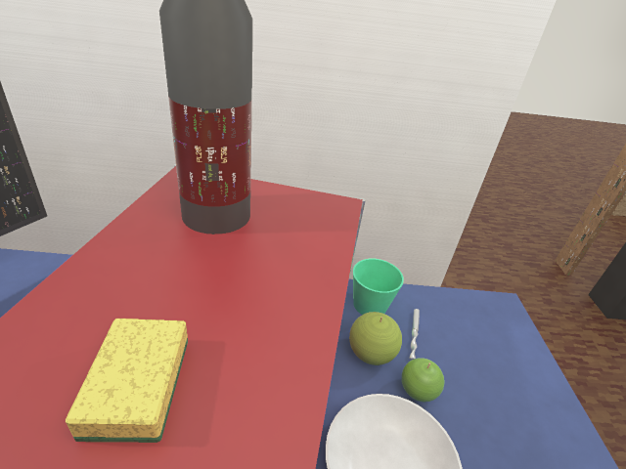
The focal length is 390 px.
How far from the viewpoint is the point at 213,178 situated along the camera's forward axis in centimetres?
43.3

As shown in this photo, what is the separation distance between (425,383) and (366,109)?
0.625 metres

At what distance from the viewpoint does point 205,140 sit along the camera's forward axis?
0.406m

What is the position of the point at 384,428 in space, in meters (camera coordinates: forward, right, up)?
(0.535, 0.099, -0.268)

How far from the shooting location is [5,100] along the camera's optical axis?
1.893 feet

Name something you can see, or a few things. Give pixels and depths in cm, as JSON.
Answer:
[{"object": "sponge", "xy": [130, 383], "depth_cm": 27.9}, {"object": "cup", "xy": [378, 280], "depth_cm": 74.1}]

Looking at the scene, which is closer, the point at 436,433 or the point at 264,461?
the point at 264,461

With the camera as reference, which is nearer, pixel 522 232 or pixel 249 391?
pixel 249 391

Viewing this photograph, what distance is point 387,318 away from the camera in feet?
2.003

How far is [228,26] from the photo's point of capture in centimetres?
35.3

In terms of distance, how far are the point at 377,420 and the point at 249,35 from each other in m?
0.503

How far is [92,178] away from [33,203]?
389 mm

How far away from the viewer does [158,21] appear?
81.3 centimetres

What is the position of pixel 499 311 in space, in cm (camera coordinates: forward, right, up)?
(75.7, 36.4, -15.0)

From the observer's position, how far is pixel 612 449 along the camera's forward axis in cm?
138.9

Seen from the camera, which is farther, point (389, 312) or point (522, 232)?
point (522, 232)

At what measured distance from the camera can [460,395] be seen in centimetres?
59.6

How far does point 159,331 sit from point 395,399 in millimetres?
363
